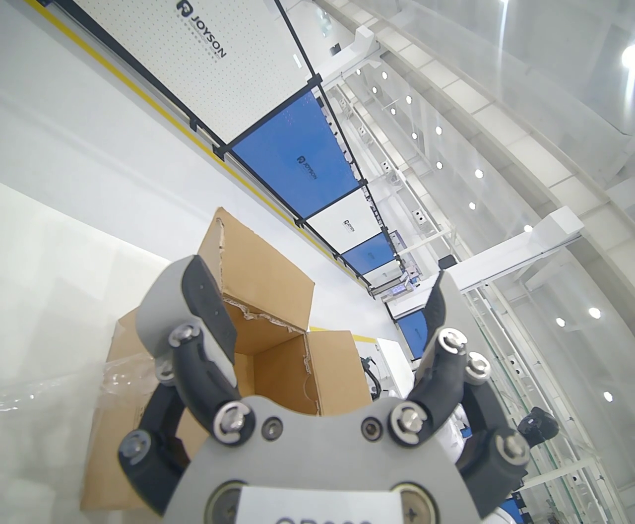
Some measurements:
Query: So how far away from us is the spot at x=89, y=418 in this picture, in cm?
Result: roughly 26.8 centimeters
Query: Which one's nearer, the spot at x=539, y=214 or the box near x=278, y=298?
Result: the box near x=278, y=298
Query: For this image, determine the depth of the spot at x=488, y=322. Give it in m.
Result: roughly 8.281 meters
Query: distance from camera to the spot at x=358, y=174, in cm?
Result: roughly 304.0 centimeters
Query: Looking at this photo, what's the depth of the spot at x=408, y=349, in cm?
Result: roughly 725.5 centimeters
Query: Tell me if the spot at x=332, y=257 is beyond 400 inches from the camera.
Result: no
